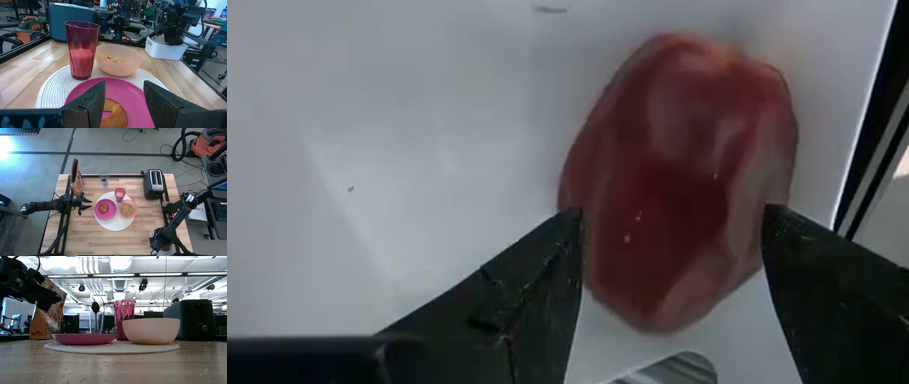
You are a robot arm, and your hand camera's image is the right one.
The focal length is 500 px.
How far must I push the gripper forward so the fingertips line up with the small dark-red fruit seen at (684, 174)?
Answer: Approximately 17 mm.
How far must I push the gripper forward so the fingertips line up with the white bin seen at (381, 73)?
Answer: Approximately 32 mm.
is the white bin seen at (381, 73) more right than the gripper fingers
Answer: No
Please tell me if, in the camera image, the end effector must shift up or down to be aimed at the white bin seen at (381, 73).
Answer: Up in the wrist-cam view.
